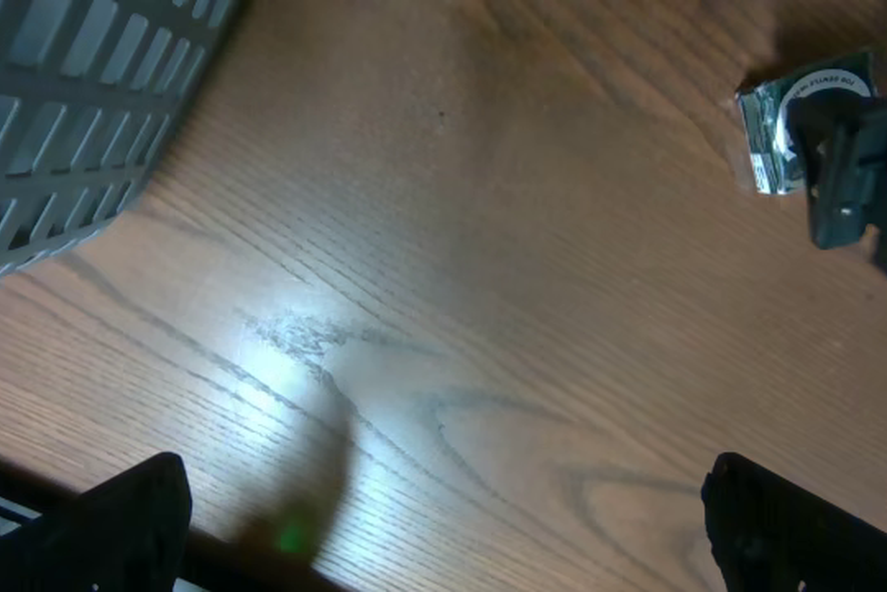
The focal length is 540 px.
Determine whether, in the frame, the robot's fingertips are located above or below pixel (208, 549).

above

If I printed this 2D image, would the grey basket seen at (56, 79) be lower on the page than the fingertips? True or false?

false

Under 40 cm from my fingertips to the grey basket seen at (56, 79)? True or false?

true

